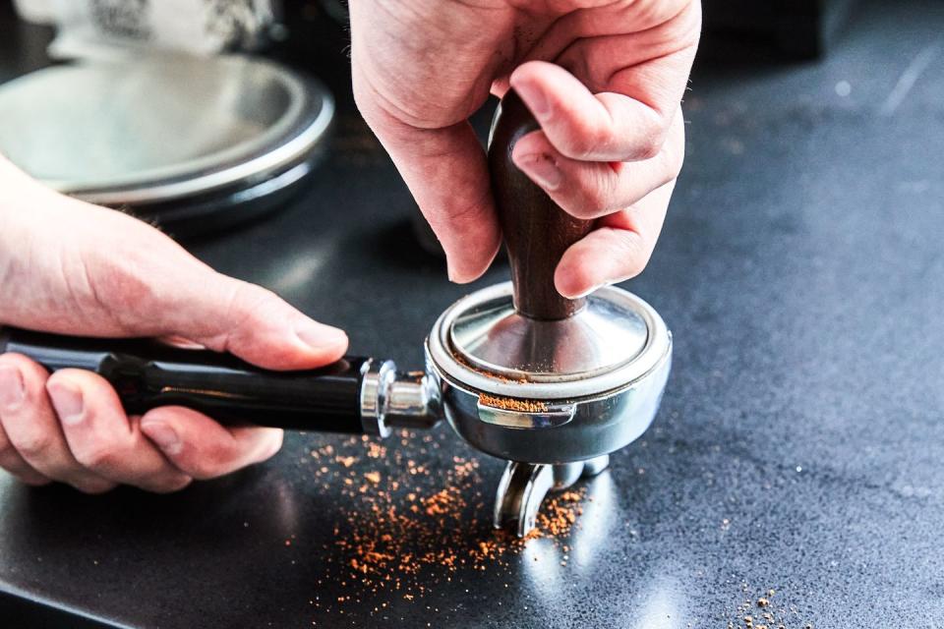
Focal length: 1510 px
lens-to-metal rim at (548, 388) distance:
43 cm
more remote of the brown wooden grip and pixel (702, 437):
pixel (702, 437)
sensor-to-pixel (593, 52) distance:
44 cm
distance between the metal rim at (548, 388) and the brown wooden grip at (530, 220):
5 cm
estimated depth of pixel (643, 328):
46 cm
3D distance between pixel (404, 505) and pixel (643, 328):
10 cm
Euclidean distance pixel (593, 52) to pixel (702, 437):
15 cm
